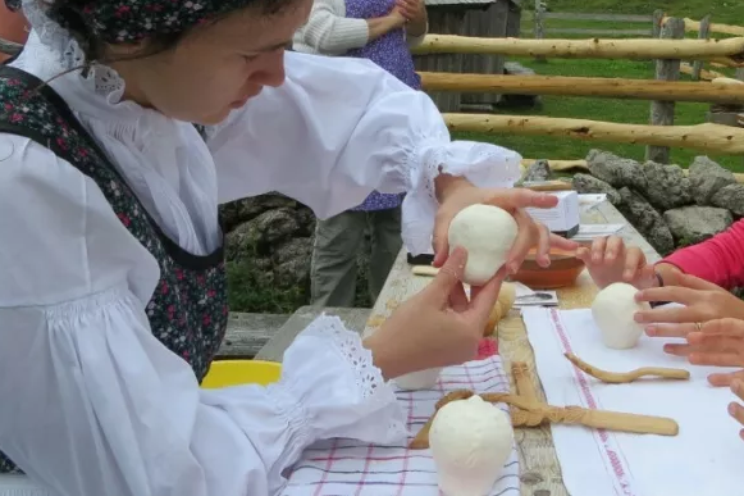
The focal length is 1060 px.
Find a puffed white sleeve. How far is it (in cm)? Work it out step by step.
Pixel: (348, 145)
Opposite edges: (213, 127), (520, 171)
Size in pixels = sqrt((520 - 213)**2 + (171 - 127)**2) = 310 px
True size ~ 37.7 cm
Depth = focal length * true size / size in pixels = 1060 * 37.7 / 310 = 128.9 cm
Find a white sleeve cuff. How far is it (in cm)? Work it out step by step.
Pixel: (334, 390)
Opposite edges: (292, 342), (384, 444)
Size in pixels = sqrt((384 - 292)**2 + (444 - 342)**2) = 137 px
True size ~ 12.8 cm
Depth = focal length * true size / size in pixels = 1060 * 12.8 / 137 = 99.0 cm
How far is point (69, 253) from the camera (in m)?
0.834
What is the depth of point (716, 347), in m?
1.166
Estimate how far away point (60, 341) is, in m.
0.815
